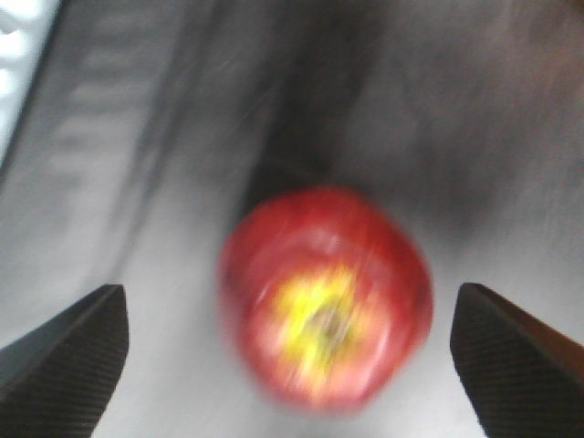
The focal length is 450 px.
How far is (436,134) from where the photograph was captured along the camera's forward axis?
0.21 m

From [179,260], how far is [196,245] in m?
0.01

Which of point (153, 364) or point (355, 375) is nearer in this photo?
point (355, 375)

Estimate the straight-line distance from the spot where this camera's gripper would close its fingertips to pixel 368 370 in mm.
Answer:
33

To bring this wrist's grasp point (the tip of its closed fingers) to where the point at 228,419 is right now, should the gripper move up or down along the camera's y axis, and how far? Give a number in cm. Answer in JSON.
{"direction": "down", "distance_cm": 6.8}

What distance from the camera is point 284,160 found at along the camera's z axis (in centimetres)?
21.0

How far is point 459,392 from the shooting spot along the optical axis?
0.686ft

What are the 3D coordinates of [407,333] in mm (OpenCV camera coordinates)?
(35, 38, 136)

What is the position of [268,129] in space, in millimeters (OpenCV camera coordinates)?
(-9, -36, 210)

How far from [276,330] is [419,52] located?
0.14 m

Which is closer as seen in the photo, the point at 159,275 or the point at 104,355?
the point at 104,355

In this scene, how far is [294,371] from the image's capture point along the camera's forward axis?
136mm

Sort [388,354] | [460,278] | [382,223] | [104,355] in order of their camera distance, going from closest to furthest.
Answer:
[104,355]
[388,354]
[382,223]
[460,278]

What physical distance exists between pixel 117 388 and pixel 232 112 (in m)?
0.14

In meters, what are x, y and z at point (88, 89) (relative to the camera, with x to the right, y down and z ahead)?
(-0.091, -0.053, 0.210)

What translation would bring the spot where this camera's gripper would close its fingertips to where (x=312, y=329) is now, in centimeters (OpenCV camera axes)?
(0.7, 0.6, 1.2)

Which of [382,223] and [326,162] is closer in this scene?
[382,223]

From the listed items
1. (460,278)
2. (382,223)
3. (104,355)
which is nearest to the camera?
(104,355)

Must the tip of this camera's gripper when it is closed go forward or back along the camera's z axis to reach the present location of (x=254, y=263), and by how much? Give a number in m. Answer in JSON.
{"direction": "forward", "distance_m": 0.021}

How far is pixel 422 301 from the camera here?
14.5 centimetres

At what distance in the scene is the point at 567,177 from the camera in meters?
0.21

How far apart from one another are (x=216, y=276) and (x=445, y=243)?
106mm

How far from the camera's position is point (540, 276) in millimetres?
207

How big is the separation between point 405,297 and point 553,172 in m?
0.12

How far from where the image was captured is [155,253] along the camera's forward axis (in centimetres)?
21.1

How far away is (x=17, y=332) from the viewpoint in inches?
8.33

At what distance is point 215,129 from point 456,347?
140mm
